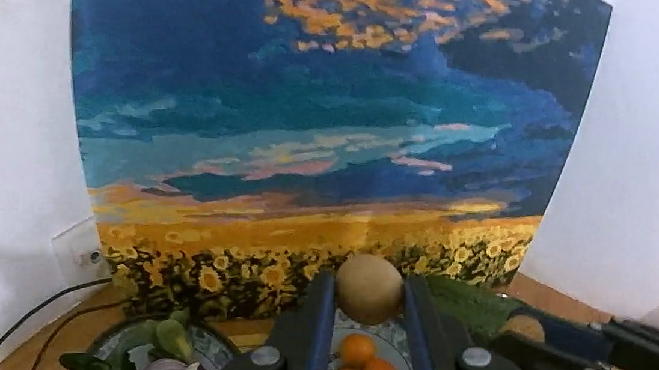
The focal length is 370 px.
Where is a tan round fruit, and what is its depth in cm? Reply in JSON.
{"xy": [368, 281], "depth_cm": 11.8}
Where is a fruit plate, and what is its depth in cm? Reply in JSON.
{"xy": [388, 336], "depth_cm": 37.4}
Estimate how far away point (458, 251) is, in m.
0.413
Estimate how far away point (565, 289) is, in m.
0.484
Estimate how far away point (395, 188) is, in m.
0.338
